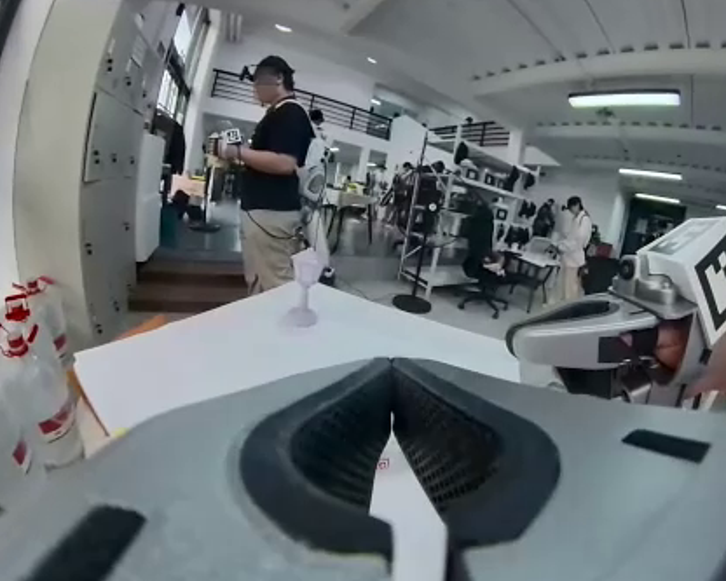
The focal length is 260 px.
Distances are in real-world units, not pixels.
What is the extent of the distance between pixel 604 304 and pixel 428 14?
2.97 metres

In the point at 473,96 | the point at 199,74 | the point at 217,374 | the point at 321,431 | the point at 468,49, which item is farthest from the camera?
the point at 199,74

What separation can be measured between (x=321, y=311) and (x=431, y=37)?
10.172 ft

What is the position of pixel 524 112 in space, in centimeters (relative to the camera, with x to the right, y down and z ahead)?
(259.3, -274.8, 309.8)

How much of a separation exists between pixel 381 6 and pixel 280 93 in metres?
1.72

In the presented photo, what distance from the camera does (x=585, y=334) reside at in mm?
146

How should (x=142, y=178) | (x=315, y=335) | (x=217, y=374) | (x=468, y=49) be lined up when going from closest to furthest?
1. (x=217, y=374)
2. (x=315, y=335)
3. (x=142, y=178)
4. (x=468, y=49)

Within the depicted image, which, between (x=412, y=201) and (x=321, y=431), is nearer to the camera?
(x=321, y=431)

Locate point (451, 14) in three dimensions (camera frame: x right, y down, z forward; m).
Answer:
(0.791, -2.516, 1.509)

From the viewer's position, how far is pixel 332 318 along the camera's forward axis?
2.383 feet

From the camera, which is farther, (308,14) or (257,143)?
(308,14)

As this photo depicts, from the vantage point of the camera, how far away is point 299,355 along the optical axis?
56.0 centimetres

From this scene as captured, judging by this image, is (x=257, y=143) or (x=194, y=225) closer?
(x=257, y=143)

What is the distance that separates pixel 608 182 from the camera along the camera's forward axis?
3.40m

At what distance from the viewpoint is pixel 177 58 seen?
9.500 feet

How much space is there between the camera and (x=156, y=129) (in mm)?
2303

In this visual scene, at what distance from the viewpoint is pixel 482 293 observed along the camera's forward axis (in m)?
3.15

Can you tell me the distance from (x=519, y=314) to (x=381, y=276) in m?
1.76

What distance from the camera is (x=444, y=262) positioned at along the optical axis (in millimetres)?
3391

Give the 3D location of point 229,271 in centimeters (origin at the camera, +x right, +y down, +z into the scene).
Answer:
(-123.5, -14.1, 233.6)

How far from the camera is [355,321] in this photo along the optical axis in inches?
28.73

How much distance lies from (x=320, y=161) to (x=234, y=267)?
1.53 m

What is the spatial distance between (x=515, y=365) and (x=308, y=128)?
4.482 ft
